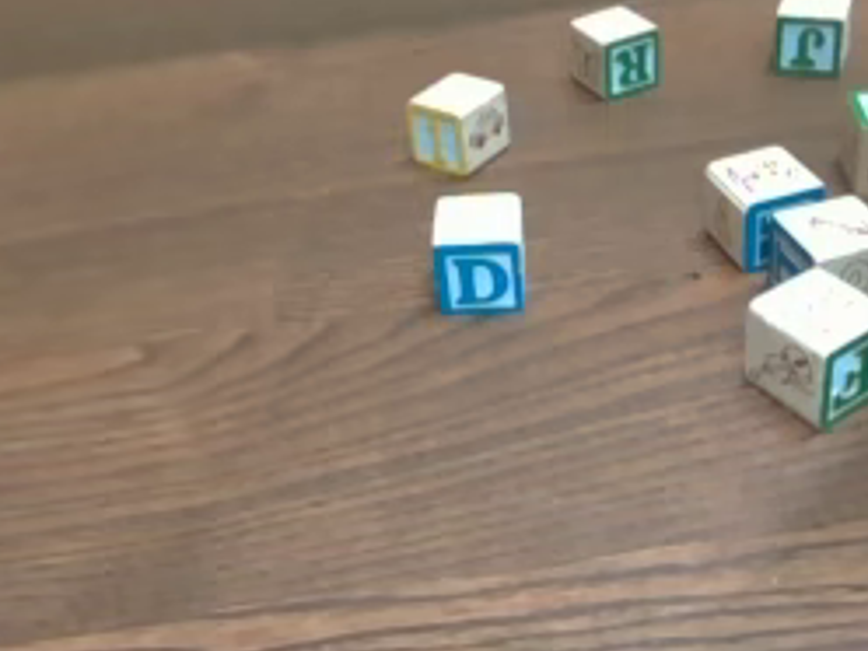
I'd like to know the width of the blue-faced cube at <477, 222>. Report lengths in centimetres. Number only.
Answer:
2.9
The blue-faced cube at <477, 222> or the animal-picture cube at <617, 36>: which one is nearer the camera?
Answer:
blue-faced cube
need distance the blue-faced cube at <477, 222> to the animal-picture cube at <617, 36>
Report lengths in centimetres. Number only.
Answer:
16.0
